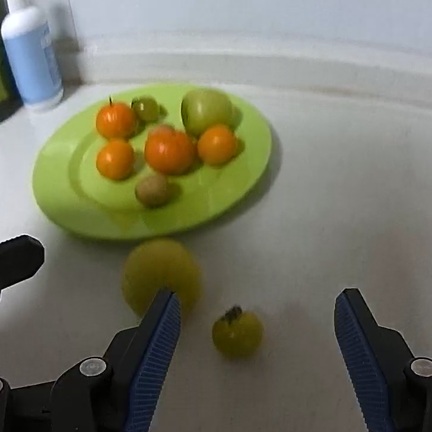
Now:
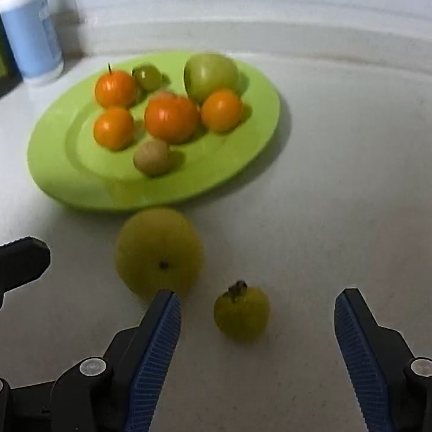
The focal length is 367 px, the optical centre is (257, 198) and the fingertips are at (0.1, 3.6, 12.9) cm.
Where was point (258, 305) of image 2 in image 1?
[253, 327]
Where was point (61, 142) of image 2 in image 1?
[64, 171]
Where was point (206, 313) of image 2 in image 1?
[204, 335]
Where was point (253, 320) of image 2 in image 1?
[247, 340]
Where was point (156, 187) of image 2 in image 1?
[156, 218]
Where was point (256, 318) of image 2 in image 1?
[251, 339]
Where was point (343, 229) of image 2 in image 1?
[332, 256]
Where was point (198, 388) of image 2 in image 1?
[197, 402]
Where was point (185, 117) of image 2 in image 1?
[183, 152]
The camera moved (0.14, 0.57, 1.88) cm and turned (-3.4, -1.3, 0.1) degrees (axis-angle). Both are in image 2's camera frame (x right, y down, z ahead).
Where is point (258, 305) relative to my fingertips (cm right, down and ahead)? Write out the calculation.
Same point in image 1: (253, 327)
Lens distortion: small
Without the rotation = (253, 327) rotated by (3.4, 1.3, -0.1) degrees = (262, 303)
Disparity in x = 262 - 258 = 4 px, too small to triangulate
Depth by eye ≈ 17.3 cm
Right of the camera ≈ 0.1 cm
Down from the camera ≈ 5.2 cm
From the fingertips = (right, down, depth) - fingertips = (0.1, 5.2, 17.3) - (0.1, 3.6, 12.9) = (0.0, 1.6, 4.4) cm
Between the fingers? no
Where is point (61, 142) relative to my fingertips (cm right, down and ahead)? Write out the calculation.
Same point in image 1: (64, 171)
Lens distortion: too large to triangulate
Depth by eye ≈ 28.5 cm
Right of the camera ≈ -17.1 cm
Down from the camera ≈ -4.9 cm
From the fingertips = (right, down, depth) - fingertips = (-17.1, -4.9, 28.5) - (0.1, 3.6, 12.9) = (-17.2, -8.5, 15.6) cm
Between the fingers? no
